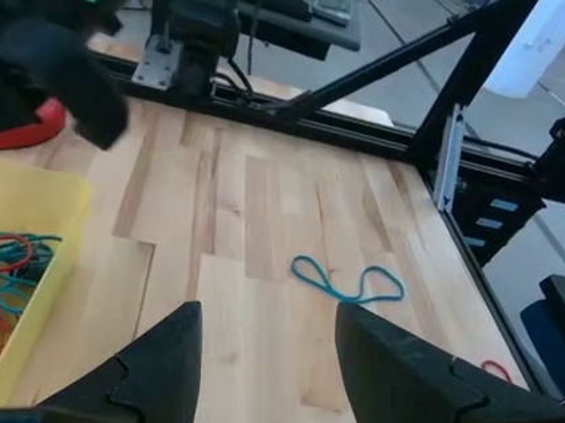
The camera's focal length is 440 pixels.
How far is the shallow translucent yellow plastic bin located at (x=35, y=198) from the end effector fingertips in m? Answer: 0.320 m.
